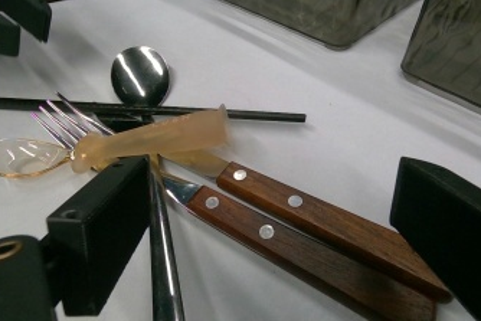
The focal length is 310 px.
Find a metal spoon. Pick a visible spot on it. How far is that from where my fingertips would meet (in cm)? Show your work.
Where the fingertips would meet: pixel (264, 166), depth ≈ 11.2 cm
Metal spoon: pixel (140, 68), depth ≈ 19.9 cm
Forward = object depth - fingertip depth = 19.9 - 11.2 = 8.7 cm
Right of the fingertips ≈ -7.2 cm
Down from the fingertips ≈ -5.7 cm
Distance = sqrt(forward^2 + right^2 + down^2) = sqrt(8.7^2 + (-7.2)^2 + (-5.7)^2) = 12.6 cm
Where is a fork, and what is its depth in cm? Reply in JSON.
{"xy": [167, 303], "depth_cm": 11.3}
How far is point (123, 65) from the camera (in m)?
0.20
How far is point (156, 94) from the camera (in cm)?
19.2
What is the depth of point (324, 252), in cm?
11.3
